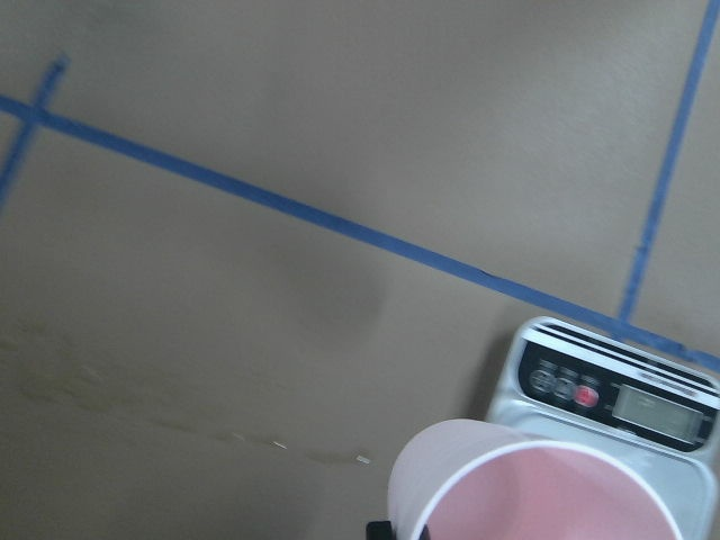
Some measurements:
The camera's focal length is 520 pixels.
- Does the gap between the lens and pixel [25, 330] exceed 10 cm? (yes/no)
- yes
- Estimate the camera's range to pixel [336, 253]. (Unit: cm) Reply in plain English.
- From the viewpoint of this photo, pixel [336, 253] is 30.0 cm away.
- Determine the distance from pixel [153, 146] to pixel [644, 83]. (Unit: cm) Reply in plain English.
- The real-world distance between pixel [153, 146] and pixel [644, 83] is approximately 29.6 cm.
